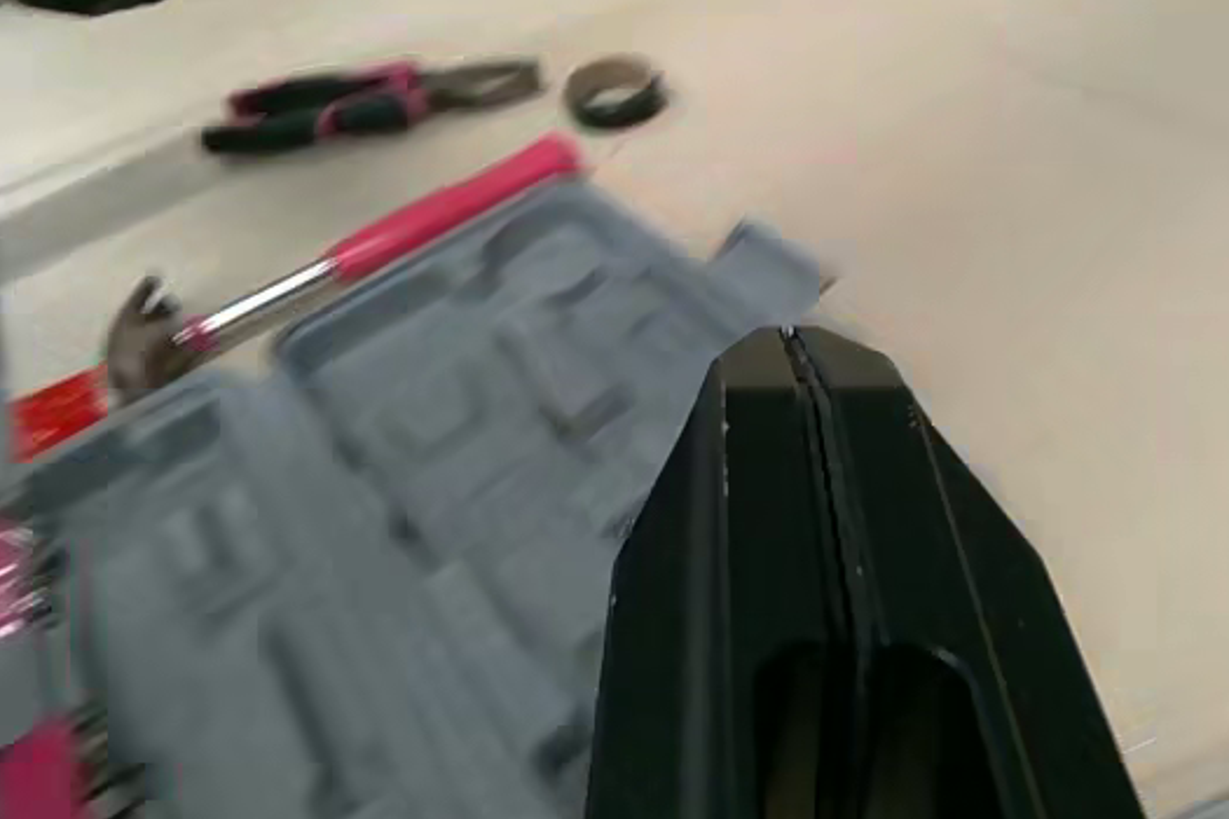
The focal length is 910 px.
* **max dimension of the pliers:** 16 centimeters
* **lens-to-pliers distance:** 41 centimeters
